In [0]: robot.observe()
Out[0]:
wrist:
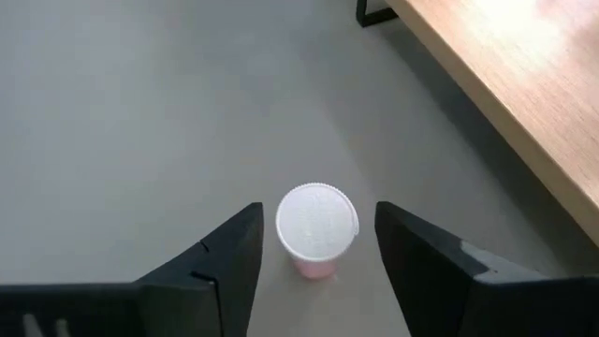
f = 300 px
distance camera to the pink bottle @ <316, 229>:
96 millimetres
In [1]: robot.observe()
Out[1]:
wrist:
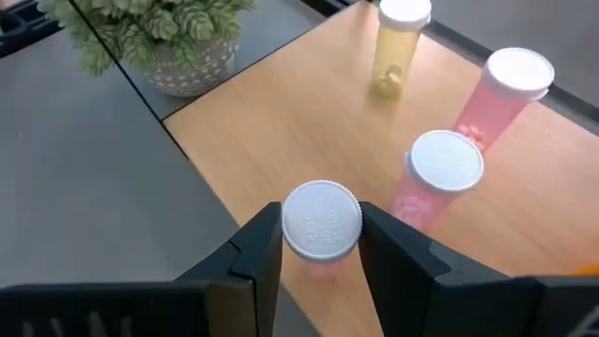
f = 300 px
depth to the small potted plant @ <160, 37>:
207 millimetres
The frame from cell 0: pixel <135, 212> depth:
168 millimetres
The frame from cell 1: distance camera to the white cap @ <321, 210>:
97 millimetres
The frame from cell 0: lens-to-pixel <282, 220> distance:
97 millimetres
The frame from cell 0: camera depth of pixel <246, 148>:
183 millimetres
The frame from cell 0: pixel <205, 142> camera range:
187 millimetres
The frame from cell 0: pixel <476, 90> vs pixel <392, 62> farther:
pixel <392, 62>
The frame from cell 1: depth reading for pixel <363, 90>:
213 millimetres
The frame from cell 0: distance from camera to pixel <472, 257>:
67 millimetres
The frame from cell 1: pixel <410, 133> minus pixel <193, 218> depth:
-33 millimetres
